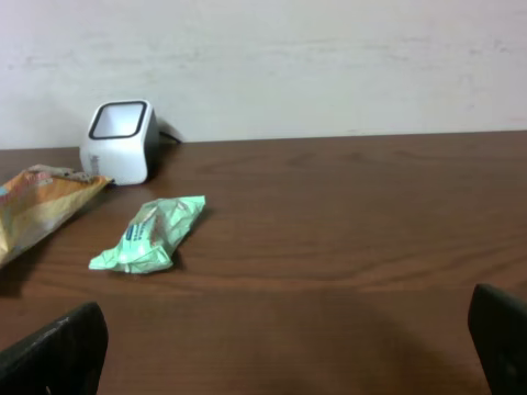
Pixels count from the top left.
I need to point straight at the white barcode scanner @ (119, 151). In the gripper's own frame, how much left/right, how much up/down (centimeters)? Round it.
You'd move 21 cm left and 7 cm down.
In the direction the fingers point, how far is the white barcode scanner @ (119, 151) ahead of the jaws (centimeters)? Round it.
38 cm ahead.
